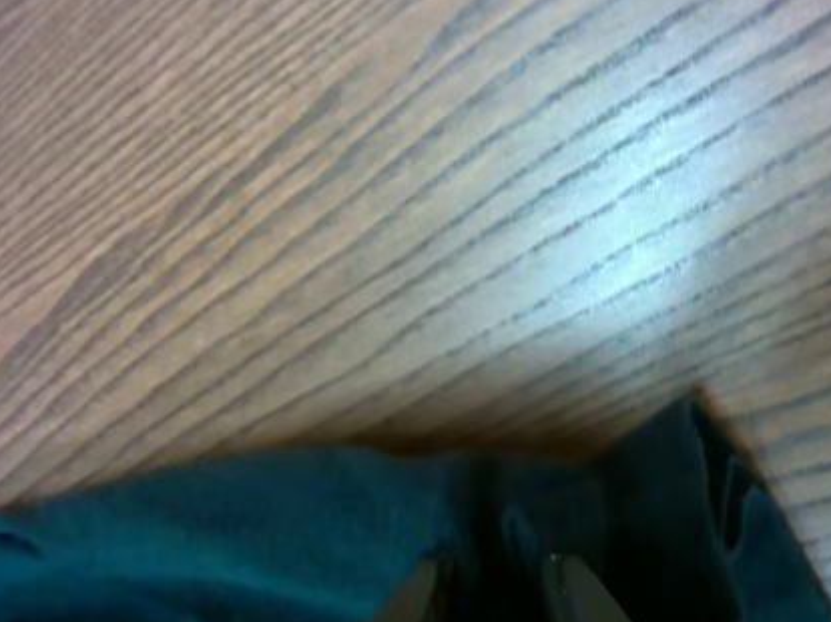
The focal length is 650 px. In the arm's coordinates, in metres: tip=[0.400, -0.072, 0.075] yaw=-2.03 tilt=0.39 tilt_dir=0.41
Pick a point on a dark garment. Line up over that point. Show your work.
Dark garment: at (169, 590)
Spot straight below the gripper: (591, 424)
Gap right in the picture ≈ -0.147 m
Gap up in the picture ≈ -0.075 m
Picture right, in the arm's axes = (cos(yaw), sin(yaw)) = (cos(-2.03), sin(-2.03)) = (-0.443, -0.896)
Picture up, in the arm's axes = (-sin(yaw), cos(yaw)) = (0.896, -0.443)
Move = gap right × picture right + gap up × picture up = -0.147 × (-0.443, -0.896) + (-0.075) × (0.896, -0.443) = (-0.002, 0.165) m
Target = tip + move = (0.400, -0.072) + (-0.002, 0.165) = (0.398, 0.093) m
Length of the move = √((-0.002)² + 0.165²) = 0.165 m
Lined up before moving (within 0.02 m)? 0.165 ≥ 0.02, so no
